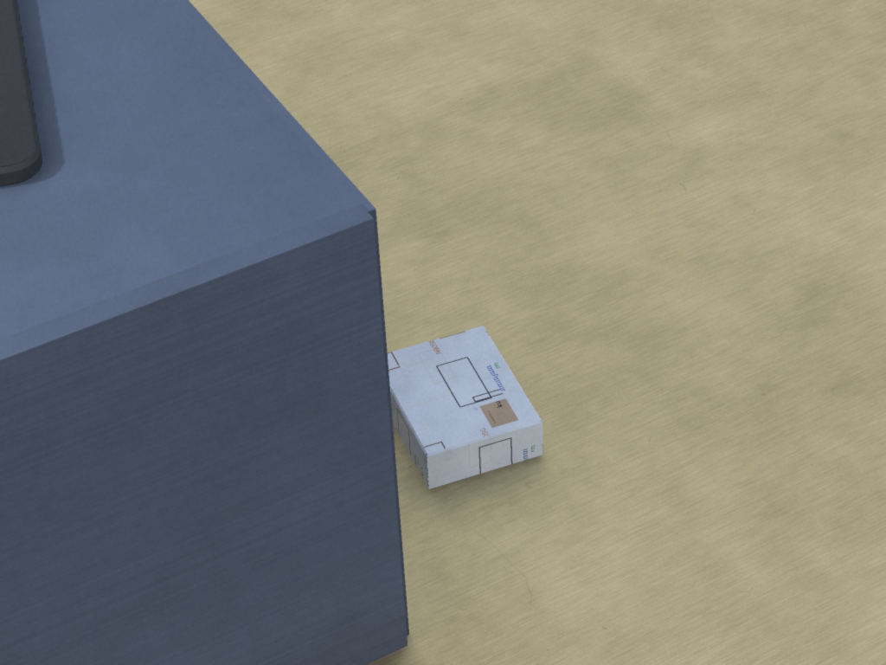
<question>Is the camera more than 50 cm away from the box near (460, 408)?
Options: Yes | No</question>
<answer>Yes</answer>
<question>Distance of the spot at pixel (354, 506) from the lens?
Options: 58.8 cm | 85.8 cm | 40.3 cm | 125.3 cm</question>
<answer>85.8 cm</answer>
<question>what depth is the spot at pixel (162, 127) at
Options: 9.4 cm | 19.4 cm | 39.9 cm | 82.3 cm</question>
<answer>82.3 cm</answer>
